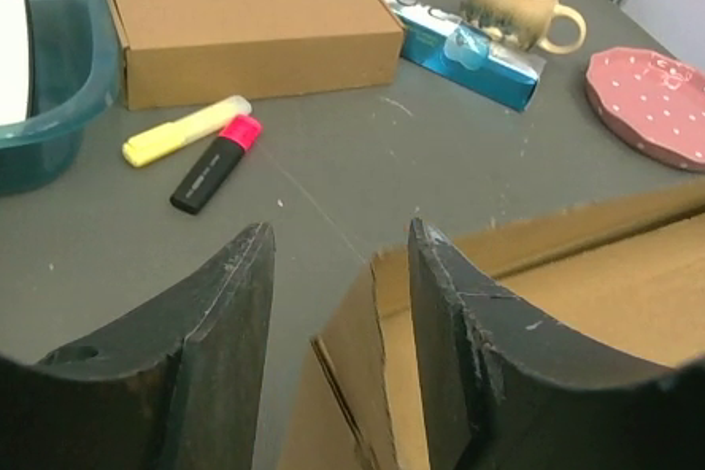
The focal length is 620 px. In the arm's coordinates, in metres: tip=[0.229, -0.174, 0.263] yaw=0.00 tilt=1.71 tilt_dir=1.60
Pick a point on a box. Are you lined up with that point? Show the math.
Box: at (254, 19)
Going straight down, the gripper lands: below the image
Offset right in the image ~ -0.046 m
Offset up in the image ~ 0.392 m
Image right, in the arm's axes = (cos(yaw), sin(yaw)) = (cos(0.00), sin(0.00)) = (1.000, 0.000)
Image up, in the arm's axes = (-sin(yaw), cos(yaw)) = (0.000, 1.000)
Move = offset right * image right + offset up * image up = -0.046 * (1.000, 0.000) + 0.392 * (0.000, 1.000) = (-0.046, 0.392) m
New position = tip + move = (0.229, -0.174) + (-0.046, 0.392) = (0.183, 0.218) m
Distance to move = sqrt((-0.046)**2 + 0.392**2) = 0.395 m
Lined up (within 0.02 m)? 0.395 >= 0.02, so no
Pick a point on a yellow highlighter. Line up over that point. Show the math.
Yellow highlighter: at (148, 146)
Going straight down, the gripper lands: below the image
Offset right in the image ~ -0.108 m
Offset up in the image ~ 0.262 m
Image right, in the arm's axes = (cos(yaw), sin(yaw)) = (cos(0.00), sin(0.00)) = (1.000, 0.000)
Image up, in the arm's axes = (-sin(yaw), cos(yaw)) = (0.000, 1.000)
Move = offset right * image right + offset up * image up = -0.108 * (1.000, 0.000) + 0.262 * (0.000, 1.000) = (-0.108, 0.262) m
New position = tip + move = (0.229, -0.174) + (-0.108, 0.262) = (0.121, 0.088) m
Distance to move = sqrt((-0.108)**2 + 0.262**2) = 0.283 m
Already lined up (within 0.02 m)? 0.283 >= 0.02, so no
